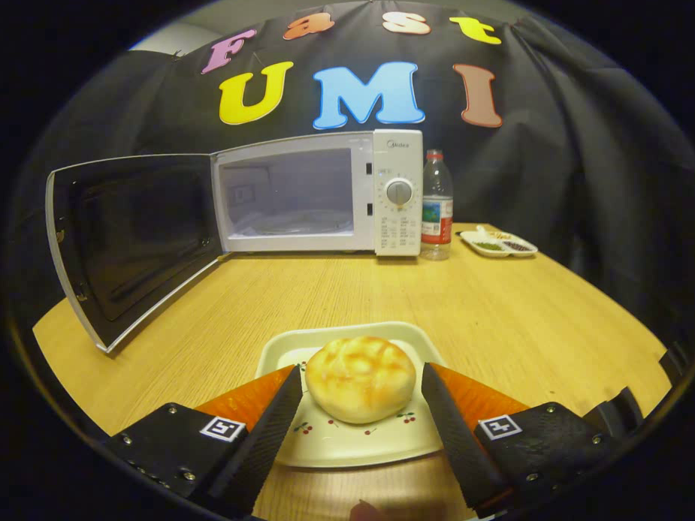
(1) What's the range from the camera to the red label located at (437, 207)?
Solution: Roughly 39.2 cm.
(2) How far would I have to move to get from the round dial located at (399, 193) to the red label located at (437, 207) in a straight line?
Solution: Best guess: 8.2 cm.
(3) The round dial located at (399, 193) and pixel (276, 302): which is further from the camera?
Solution: The more distant is the round dial located at (399, 193).
(4) Taking depth into account, what's the distance between pixel (517, 126) and the round golden-brown bread bun located at (360, 377)?
Solution: Just about 88.4 cm.
(5) For this image, determine the depth of the round golden-brown bread bun located at (360, 377).
Solution: About 12.9 cm.
(6) What's the camera depth reading for pixel (517, 126)?
Solution: Its depth is about 53.1 cm.
